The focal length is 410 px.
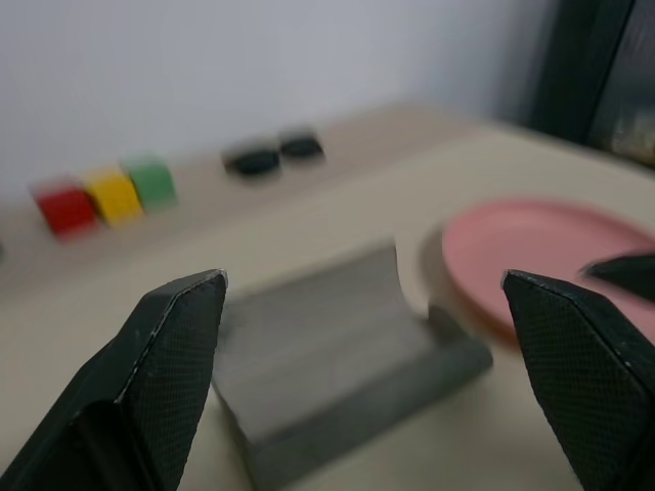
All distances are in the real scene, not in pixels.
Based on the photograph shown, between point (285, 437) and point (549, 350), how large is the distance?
0.140 meters

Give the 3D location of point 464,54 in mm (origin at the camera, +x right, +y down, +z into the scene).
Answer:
(273, -390, 810)

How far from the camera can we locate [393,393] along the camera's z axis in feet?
0.715

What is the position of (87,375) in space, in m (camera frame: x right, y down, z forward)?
(-0.037, 0.019, 0.061)

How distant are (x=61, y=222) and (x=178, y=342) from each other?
15.68 inches

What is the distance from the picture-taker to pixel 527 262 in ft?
1.124

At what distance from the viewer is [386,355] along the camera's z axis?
268mm

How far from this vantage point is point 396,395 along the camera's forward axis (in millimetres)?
219

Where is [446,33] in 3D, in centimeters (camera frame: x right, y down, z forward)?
(22.4, -40.8, 76.3)

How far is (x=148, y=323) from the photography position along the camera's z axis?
0.226 ft

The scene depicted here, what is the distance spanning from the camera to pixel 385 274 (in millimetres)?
328

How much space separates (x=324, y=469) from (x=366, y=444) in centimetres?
2.6

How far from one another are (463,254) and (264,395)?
0.652ft

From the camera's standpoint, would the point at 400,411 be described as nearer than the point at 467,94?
Yes

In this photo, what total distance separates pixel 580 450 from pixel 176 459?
7.2 cm

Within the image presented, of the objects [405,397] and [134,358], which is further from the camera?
[405,397]

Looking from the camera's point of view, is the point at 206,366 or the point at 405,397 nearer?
the point at 206,366

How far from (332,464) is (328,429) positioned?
28 millimetres

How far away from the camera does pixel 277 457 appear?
18.6 centimetres

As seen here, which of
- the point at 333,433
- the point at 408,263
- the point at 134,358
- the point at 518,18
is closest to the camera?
the point at 134,358

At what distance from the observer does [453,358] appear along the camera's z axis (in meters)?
0.236

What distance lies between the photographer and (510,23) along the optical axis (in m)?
0.846

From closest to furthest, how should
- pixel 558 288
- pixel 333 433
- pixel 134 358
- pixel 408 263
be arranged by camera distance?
pixel 134 358
pixel 558 288
pixel 333 433
pixel 408 263
